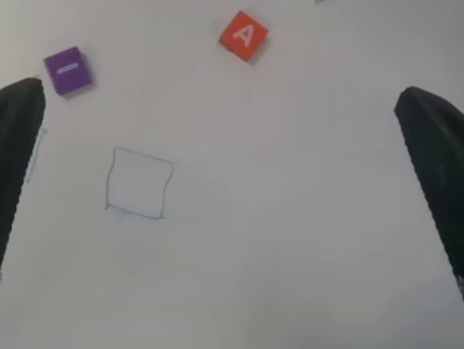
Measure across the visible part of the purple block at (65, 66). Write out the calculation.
Actual size: about 3.2 cm
Edge pixels: (60, 52), (75, 89)
Apparent size = sqrt((75 - 60)^2 + (89 - 52)^2) = 40 px
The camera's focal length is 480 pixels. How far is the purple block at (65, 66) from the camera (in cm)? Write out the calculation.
Distance from the camera = focal length * actual size / apparent size = 480 * 3.2 / 40 = 38.4 cm
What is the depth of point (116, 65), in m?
0.406
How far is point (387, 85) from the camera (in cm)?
41.8
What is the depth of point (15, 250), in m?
0.378
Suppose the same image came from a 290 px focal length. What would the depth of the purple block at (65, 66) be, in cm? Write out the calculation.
Distance from the camera = focal length * actual size / apparent size = 290 * 3.2 / 40 = 23.2 cm
